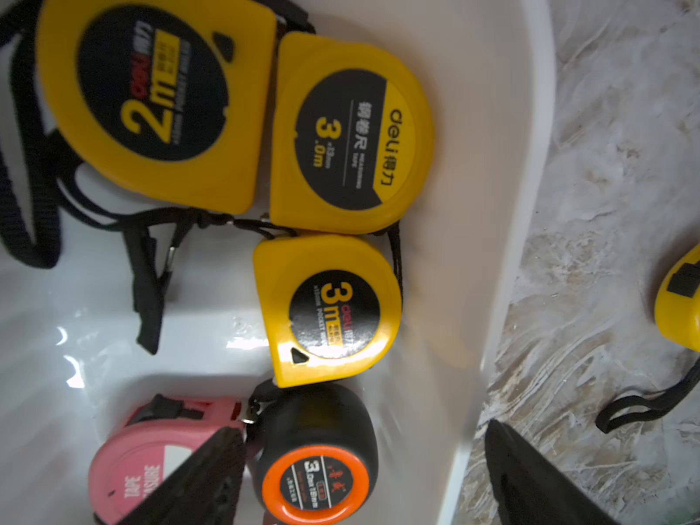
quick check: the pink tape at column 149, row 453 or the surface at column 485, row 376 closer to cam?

The surface at column 485, row 376.

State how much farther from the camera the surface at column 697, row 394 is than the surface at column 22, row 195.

Approx. 4 in.

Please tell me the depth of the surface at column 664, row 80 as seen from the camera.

Approx. 5 in.

